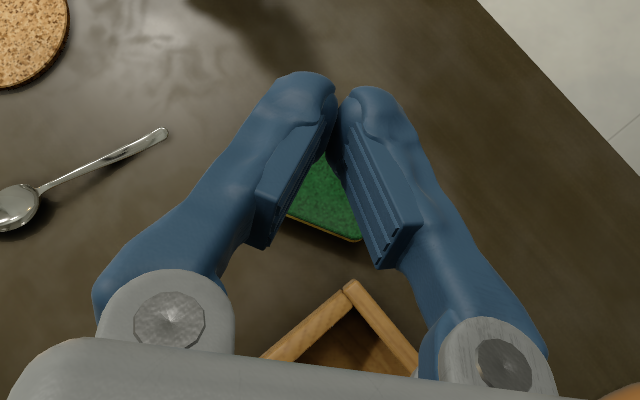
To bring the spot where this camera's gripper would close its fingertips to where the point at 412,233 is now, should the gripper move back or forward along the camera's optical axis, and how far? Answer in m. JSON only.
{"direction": "back", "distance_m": 0.028}

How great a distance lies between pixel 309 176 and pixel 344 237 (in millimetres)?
44

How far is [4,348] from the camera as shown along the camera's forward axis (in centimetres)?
31.9

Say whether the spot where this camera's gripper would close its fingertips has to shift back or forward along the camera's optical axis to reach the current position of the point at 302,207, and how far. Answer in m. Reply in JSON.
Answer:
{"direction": "forward", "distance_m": 0.172}

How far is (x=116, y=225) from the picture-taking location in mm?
328

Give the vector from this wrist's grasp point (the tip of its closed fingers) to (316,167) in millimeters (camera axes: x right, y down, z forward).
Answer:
(-5, 2, 175)

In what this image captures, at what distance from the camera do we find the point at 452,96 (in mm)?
333

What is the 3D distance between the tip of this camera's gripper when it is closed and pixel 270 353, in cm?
17.2

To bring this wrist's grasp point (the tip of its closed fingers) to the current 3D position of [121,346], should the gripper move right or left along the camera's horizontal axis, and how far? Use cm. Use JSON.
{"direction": "left", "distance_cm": 2.3}

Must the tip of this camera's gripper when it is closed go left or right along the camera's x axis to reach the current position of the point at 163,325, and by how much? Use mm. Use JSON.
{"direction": "left", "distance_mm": 24}

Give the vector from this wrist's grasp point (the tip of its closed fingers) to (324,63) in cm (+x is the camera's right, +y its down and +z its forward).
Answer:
(0.0, -7.5, 21.8)

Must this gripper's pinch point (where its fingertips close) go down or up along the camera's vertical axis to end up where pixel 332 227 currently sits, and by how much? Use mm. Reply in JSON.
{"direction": "down", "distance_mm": 39}

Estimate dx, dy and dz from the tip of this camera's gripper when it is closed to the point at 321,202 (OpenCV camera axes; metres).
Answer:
(-0.002, 0.023, 0.172)

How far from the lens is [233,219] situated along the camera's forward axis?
0.083 meters

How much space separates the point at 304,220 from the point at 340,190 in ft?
0.095

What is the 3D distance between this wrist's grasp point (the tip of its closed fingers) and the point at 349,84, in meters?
0.224

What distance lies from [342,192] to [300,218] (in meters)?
0.030

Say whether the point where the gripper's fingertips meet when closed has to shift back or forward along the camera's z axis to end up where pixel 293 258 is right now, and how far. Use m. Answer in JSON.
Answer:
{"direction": "forward", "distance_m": 0.200}

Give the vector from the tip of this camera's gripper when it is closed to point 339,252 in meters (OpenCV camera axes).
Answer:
(0.010, 0.057, 0.199)

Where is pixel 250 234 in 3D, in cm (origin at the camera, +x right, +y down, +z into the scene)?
(-1.4, 0.7, 9.4)
